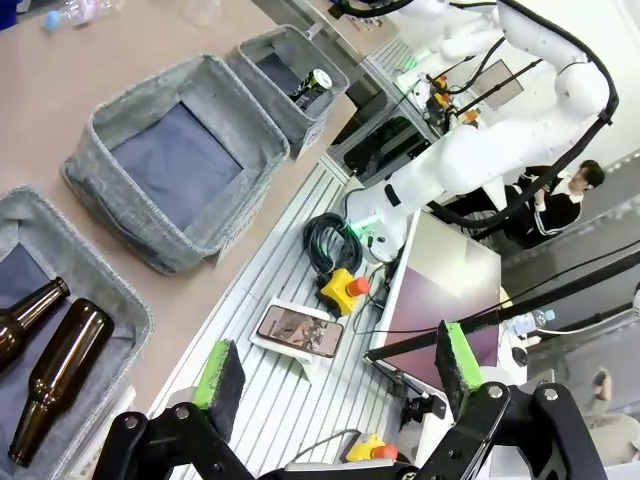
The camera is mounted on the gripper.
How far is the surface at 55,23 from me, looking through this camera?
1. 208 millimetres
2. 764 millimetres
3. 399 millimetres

3. 399 millimetres

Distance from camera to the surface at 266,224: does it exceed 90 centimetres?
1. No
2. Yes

1. No

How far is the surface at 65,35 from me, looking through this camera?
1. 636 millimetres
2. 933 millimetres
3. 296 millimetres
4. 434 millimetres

4. 434 millimetres

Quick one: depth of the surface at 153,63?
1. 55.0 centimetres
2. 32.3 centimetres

1. 55.0 centimetres

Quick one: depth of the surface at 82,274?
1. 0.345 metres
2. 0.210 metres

1. 0.345 metres

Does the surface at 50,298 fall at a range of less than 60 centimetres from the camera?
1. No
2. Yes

2. Yes

